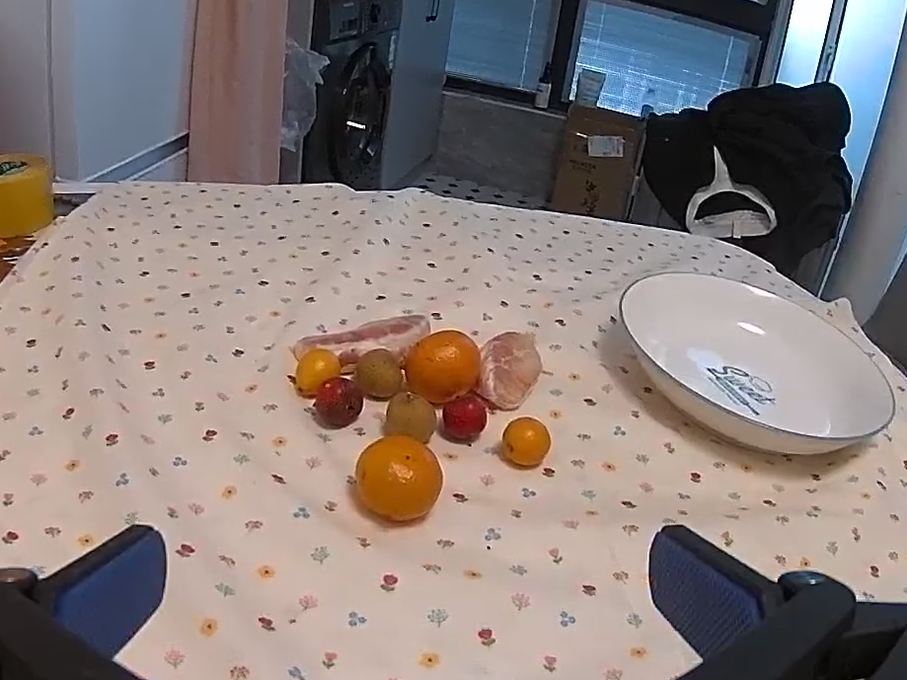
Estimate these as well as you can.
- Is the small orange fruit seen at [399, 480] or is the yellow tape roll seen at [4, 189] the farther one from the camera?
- I'd go with the yellow tape roll.
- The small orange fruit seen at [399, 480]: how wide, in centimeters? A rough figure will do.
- I'd estimate 4cm.
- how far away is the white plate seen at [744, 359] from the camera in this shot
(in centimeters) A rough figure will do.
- Its depth is about 51cm.
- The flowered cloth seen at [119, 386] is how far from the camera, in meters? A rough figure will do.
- About 0.39m from the camera.
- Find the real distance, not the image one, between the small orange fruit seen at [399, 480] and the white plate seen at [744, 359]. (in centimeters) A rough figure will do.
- Best guess: 32cm.
